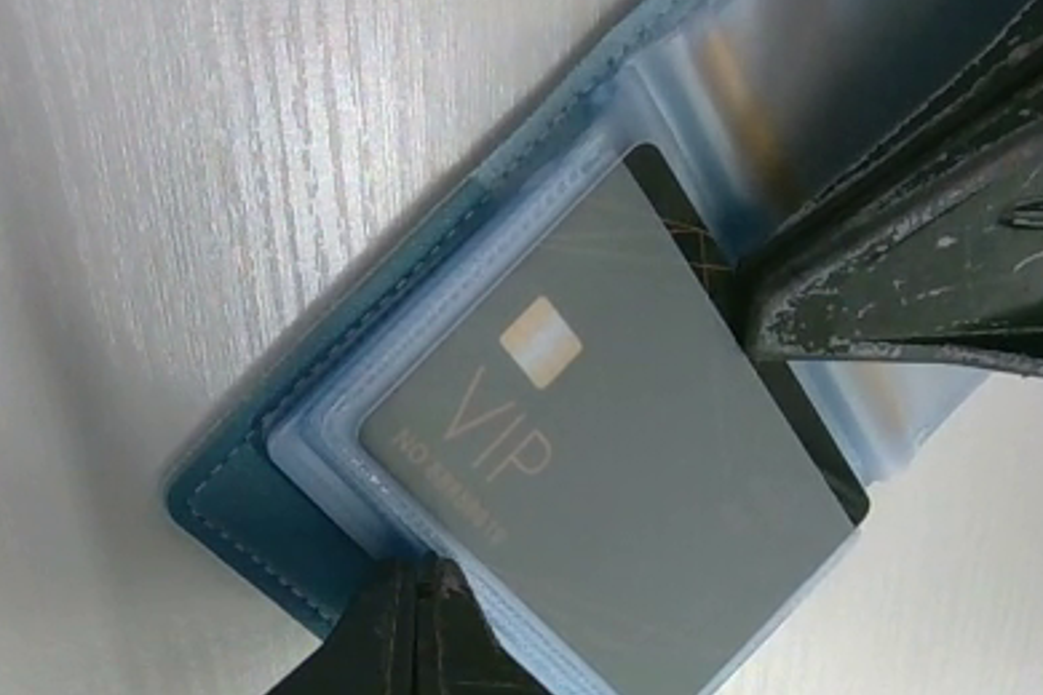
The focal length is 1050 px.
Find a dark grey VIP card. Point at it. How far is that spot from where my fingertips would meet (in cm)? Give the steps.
Where the fingertips would meet: pixel (418, 585), depth ≈ 14.9 cm
Dark grey VIP card: pixel (592, 434), depth ≈ 14.8 cm
Forward = object depth - fingertip depth = 14.8 - 14.9 = -0.1 cm
Right of the fingertips ≈ 2.4 cm
Down from the fingertips ≈ -2.1 cm
Distance = sqrt(forward^2 + right^2 + down^2) = sqrt((-0.1)^2 + 2.4^2 + (-2.1)^2) = 3.2 cm
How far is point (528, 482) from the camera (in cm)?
14.6
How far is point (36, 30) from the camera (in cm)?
10.6
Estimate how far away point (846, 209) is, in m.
0.14
